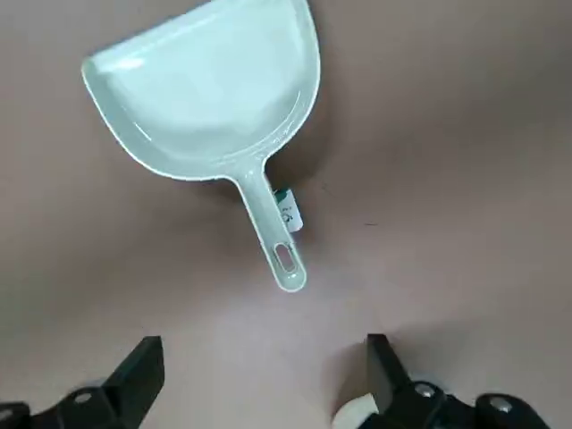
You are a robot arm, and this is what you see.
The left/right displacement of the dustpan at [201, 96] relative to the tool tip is 8.4 cm left.
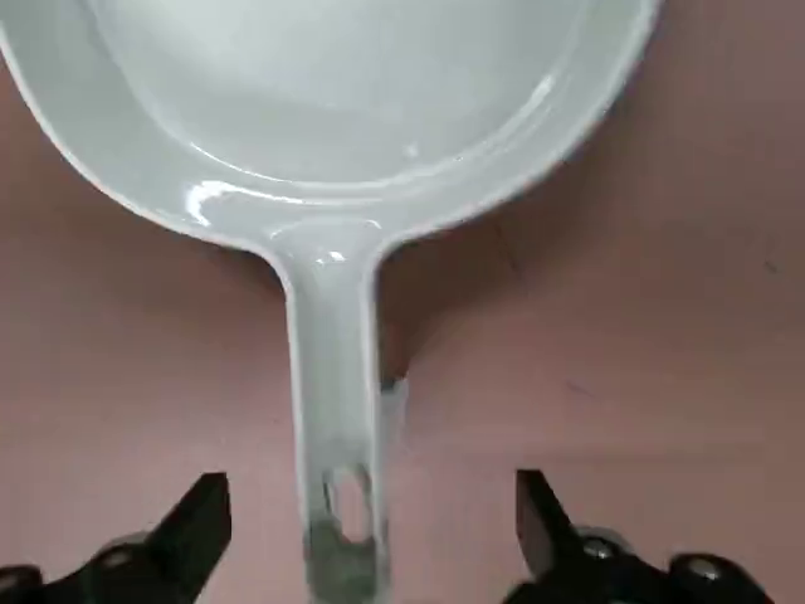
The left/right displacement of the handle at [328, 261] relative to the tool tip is 2.0 cm left.
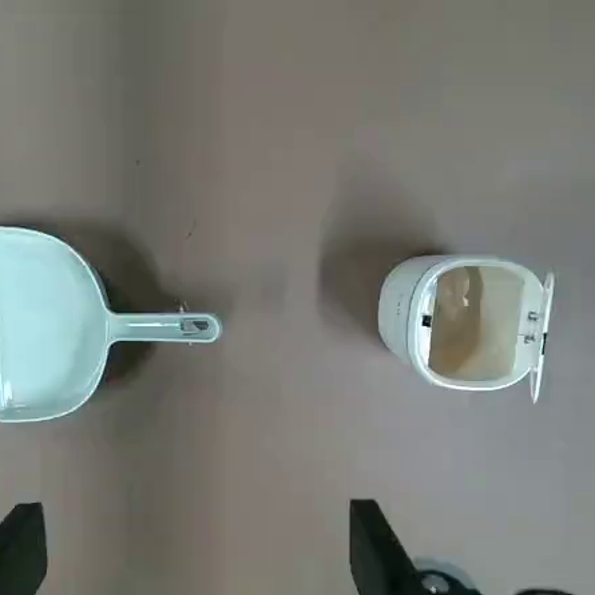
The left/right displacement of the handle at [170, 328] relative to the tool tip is 5.9 cm left.
